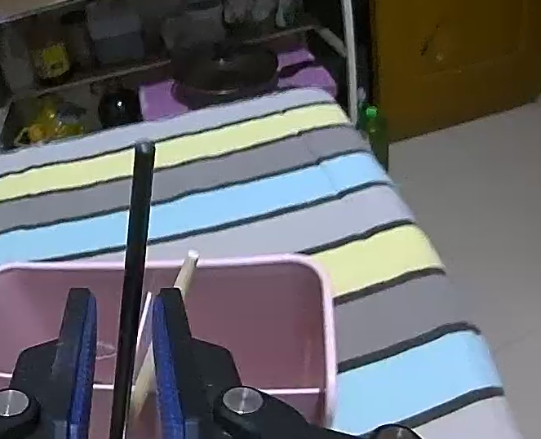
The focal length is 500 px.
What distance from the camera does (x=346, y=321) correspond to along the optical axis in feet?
1.089

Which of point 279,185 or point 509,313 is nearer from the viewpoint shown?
point 279,185

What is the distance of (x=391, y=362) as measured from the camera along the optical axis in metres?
0.305

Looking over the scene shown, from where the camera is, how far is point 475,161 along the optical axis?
1569 millimetres

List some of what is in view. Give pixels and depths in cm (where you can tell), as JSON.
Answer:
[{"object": "wooden chopstick", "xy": [189, 272], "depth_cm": 19.5}, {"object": "pink utensil holder", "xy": [320, 325], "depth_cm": 18.3}, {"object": "striped counter", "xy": [42, 203], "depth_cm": 45.6}, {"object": "black chopstick", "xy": [136, 219]}]

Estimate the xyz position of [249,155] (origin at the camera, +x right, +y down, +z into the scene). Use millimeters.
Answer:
(-20, -62, 486)

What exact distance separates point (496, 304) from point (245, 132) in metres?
0.948

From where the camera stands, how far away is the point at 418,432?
0.267 metres

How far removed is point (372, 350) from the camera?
0.313 metres

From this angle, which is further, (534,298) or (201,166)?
(534,298)

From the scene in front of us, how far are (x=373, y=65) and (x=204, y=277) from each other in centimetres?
141.1

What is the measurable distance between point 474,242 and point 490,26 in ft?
2.427

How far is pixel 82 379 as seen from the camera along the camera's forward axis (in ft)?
0.277

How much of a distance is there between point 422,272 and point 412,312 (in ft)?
0.118

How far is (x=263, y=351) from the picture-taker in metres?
0.220

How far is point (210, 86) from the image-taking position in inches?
50.70

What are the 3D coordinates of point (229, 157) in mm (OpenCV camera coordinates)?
(-40, -61, 490)

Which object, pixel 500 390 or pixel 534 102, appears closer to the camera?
pixel 500 390
